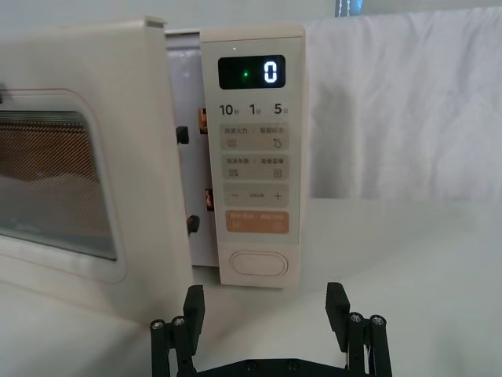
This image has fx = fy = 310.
Along its longest axis, the plain pill-shaped button measures six centimetres.
From the lens, the plain pill-shaped button is about thirty-one centimetres away.
In the real world, the longest dimension of the orange key is about six centimetres.
The range from the camera to the orange key is twenty-nine centimetres.
